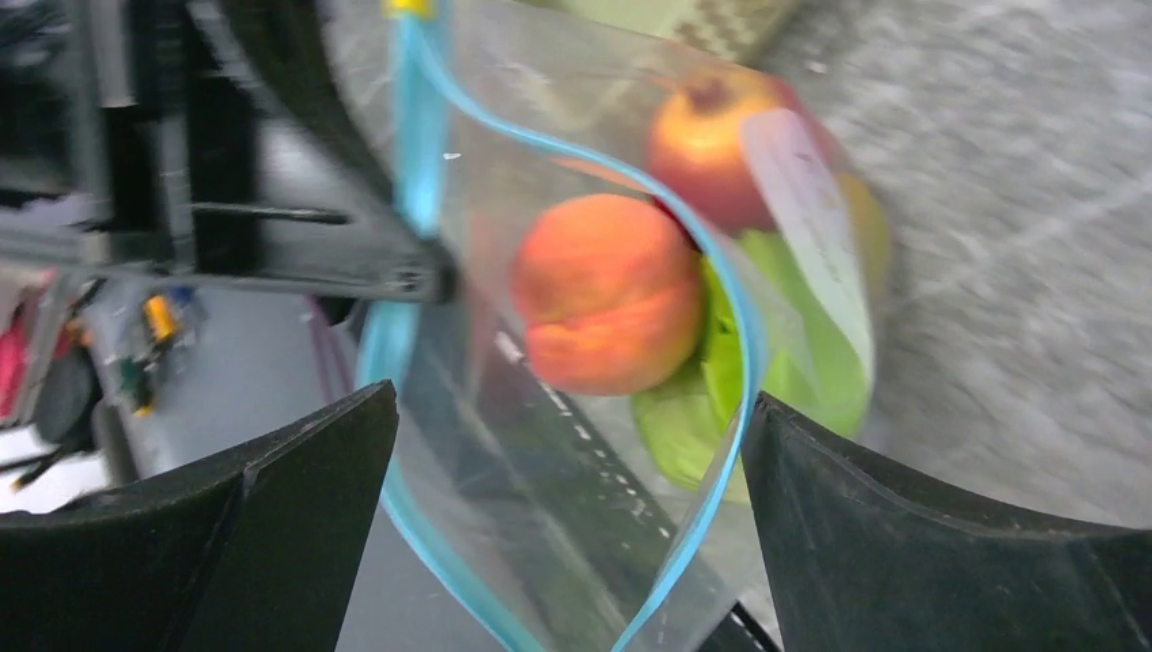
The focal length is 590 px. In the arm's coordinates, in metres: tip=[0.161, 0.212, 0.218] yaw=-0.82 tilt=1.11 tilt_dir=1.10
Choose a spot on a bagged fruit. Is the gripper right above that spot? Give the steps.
Bagged fruit: pixel (617, 311)
Spot straight below the gripper: (800, 398)
Offset right in the picture: about -0.017 m
Offset up in the picture: about 0.029 m
Picture right, in the arm's axes = (cos(yaw), sin(yaw)) = (cos(-0.82), sin(-0.82)) = (0.682, -0.731)
Picture up, in the arm's axes = (-sin(yaw), cos(yaw)) = (0.731, 0.682)
Move = offset right * picture right + offset up * picture up = -0.017 * (0.682, -0.731) + 0.029 * (0.731, 0.682) = (0.010, 0.032) m
New position = tip + move = (0.161, 0.212) + (0.010, 0.032) = (0.171, 0.244) m
Length of the move = sqrt(0.010^2 + 0.032^2) = 0.034 m
Lined up (within 0.02 m)? 0.034 >= 0.02, so no
